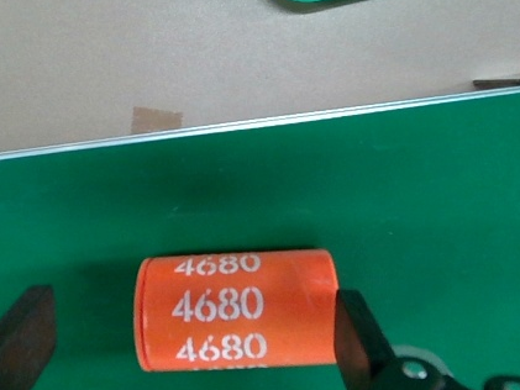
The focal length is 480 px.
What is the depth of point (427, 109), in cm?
21.2
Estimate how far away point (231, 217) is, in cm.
21.8
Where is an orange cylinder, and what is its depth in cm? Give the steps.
Location: (218, 310)
Edges: (233, 253), (238, 366)
Size in the image = √((238 - 233)² + (366 - 253)²) = 113 px
True size ≈ 4.2 cm
Depth = focal length · true size / size in the image = 480 · 4.2 / 113 = 17.8 cm
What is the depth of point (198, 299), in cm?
18.1
